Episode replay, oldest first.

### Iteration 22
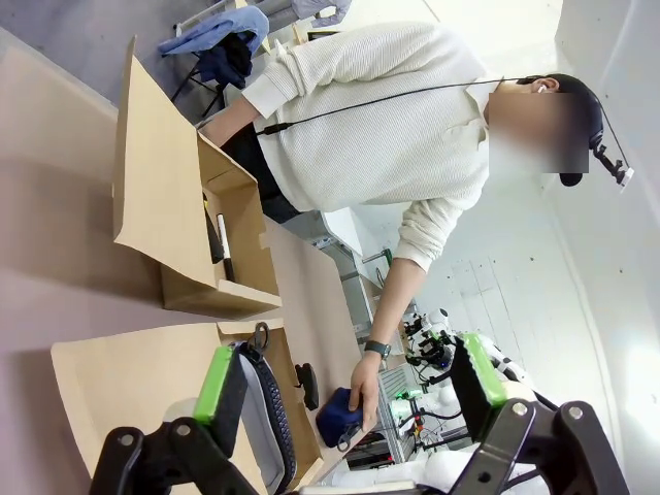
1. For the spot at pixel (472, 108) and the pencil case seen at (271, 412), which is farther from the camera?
the spot at pixel (472, 108)
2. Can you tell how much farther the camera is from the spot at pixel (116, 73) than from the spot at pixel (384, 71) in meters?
0.826 meters

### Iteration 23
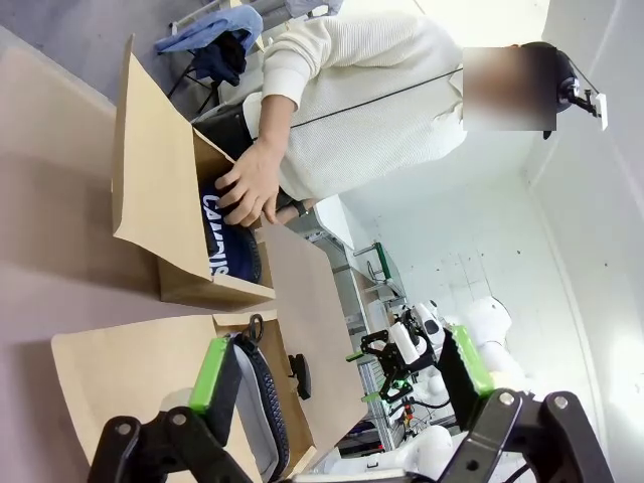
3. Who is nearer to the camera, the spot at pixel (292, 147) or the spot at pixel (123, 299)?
the spot at pixel (123, 299)
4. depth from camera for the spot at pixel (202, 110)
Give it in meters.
2.347 meters
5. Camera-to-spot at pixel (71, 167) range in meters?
0.355 meters
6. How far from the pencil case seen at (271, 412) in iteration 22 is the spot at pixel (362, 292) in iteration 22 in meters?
1.992 meters

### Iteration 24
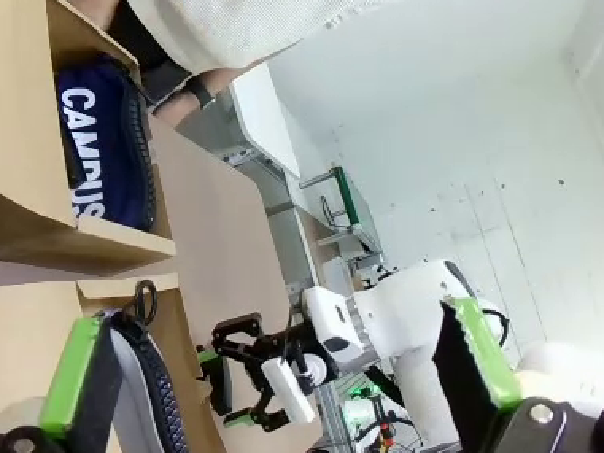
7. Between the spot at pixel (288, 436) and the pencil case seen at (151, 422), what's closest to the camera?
the pencil case seen at (151, 422)
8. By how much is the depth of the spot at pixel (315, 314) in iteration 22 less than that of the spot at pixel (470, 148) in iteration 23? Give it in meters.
2.111 meters
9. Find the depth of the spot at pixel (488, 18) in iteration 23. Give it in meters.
2.232 meters

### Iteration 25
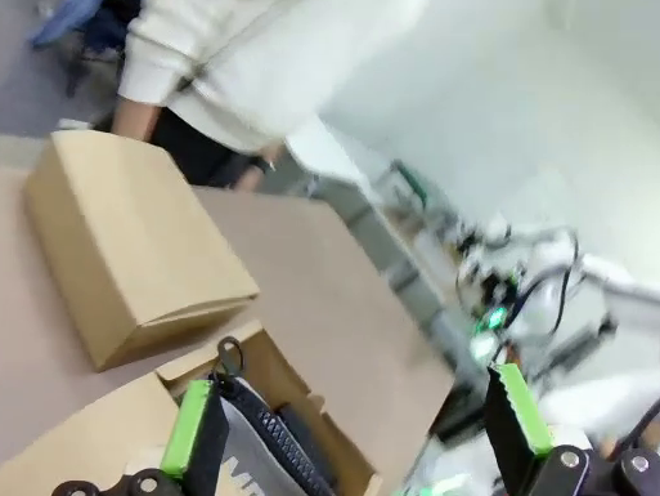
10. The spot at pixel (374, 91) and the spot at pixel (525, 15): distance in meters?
1.327 meters

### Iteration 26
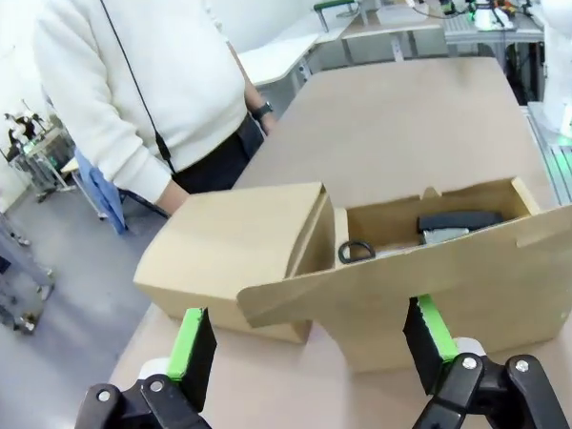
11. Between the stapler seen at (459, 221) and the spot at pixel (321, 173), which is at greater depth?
the spot at pixel (321, 173)
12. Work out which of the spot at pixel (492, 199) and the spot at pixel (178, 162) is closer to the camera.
the spot at pixel (492, 199)
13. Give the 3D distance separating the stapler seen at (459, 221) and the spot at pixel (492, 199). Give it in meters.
0.057 meters
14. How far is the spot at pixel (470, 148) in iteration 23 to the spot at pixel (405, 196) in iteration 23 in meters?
0.839 meters
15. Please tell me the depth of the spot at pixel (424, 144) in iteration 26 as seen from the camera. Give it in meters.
0.602 meters
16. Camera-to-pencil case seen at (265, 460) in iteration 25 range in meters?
0.396 meters
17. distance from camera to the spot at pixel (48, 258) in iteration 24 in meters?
0.473 meters
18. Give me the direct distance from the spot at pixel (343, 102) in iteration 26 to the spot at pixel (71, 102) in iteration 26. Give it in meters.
0.631 meters
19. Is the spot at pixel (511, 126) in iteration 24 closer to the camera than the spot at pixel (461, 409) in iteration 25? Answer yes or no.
no
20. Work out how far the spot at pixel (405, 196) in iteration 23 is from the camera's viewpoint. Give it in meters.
3.589 meters
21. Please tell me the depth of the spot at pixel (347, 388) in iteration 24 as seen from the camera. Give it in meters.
2.511 meters
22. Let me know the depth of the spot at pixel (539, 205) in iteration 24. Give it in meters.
3.451 meters
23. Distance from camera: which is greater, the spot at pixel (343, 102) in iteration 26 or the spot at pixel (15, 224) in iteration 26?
the spot at pixel (15, 224) in iteration 26
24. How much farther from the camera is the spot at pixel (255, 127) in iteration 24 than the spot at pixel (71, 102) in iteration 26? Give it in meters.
1.084 meters
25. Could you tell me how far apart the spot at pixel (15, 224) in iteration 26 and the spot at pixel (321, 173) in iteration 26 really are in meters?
4.656 meters
